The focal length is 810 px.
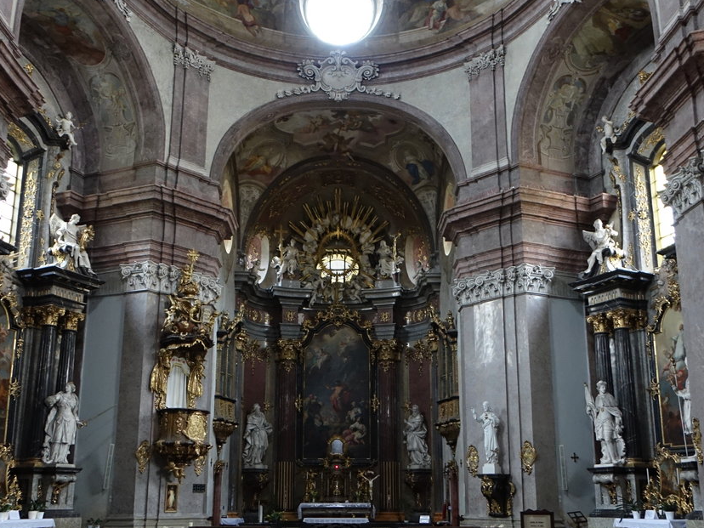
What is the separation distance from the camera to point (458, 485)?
19.4m

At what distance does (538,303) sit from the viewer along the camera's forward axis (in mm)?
17595

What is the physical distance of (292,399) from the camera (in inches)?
979

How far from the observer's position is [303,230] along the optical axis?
87.8 feet

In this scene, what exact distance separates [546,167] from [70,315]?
36.2 feet

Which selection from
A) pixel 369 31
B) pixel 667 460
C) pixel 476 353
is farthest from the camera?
pixel 369 31

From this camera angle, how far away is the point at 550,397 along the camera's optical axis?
55.9 feet

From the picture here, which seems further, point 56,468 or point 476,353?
point 476,353

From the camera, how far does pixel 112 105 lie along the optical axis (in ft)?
62.2

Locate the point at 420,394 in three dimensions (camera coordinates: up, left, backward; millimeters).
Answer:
(-3957, -2067, -24237)

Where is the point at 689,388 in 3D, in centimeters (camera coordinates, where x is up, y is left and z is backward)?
(-175, -476, -1129)

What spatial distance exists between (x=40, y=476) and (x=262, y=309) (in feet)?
36.3

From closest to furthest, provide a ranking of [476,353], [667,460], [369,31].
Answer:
[667,460], [476,353], [369,31]

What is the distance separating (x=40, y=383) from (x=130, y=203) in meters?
4.40

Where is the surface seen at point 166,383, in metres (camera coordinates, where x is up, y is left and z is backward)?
(-2.53, 3.92, -16.97)

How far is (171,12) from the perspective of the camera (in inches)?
756

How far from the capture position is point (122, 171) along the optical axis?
61.1 feet

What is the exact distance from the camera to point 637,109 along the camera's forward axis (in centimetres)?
1284

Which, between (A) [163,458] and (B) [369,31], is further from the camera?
(B) [369,31]

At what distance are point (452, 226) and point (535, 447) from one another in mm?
5762

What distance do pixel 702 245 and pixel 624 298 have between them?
556cm

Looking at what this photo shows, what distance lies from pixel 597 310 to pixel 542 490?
3910 millimetres

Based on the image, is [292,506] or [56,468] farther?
[292,506]
